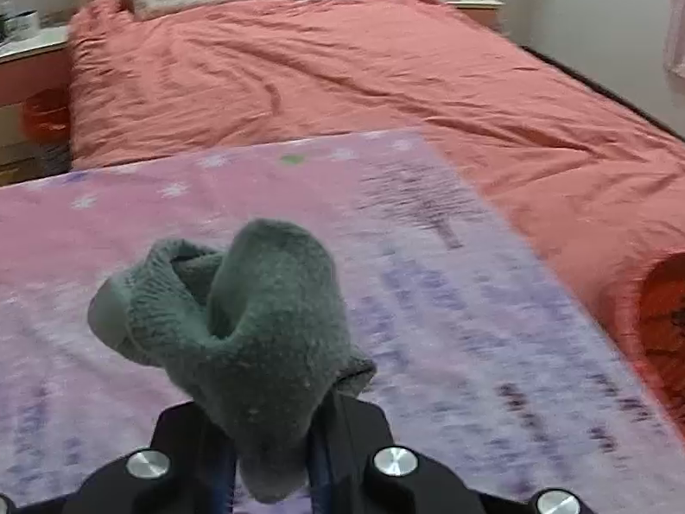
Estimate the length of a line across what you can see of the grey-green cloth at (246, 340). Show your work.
Real size ~ 3.4 cm
Edges: (190, 396), (331, 258)
Apparent size = sqrt((331 - 190)**2 + (396 - 258)**2) = 197 px
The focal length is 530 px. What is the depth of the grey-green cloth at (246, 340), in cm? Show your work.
Depth = focal length * real size / apparent size = 530 * 3.4 / 197 = 9.1 cm
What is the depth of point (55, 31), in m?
1.91
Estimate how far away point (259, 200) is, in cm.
44.1
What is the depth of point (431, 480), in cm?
7.2
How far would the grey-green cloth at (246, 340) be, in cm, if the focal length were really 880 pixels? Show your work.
Depth = focal length * real size / apparent size = 880 * 3.4 / 197 = 15.2 cm
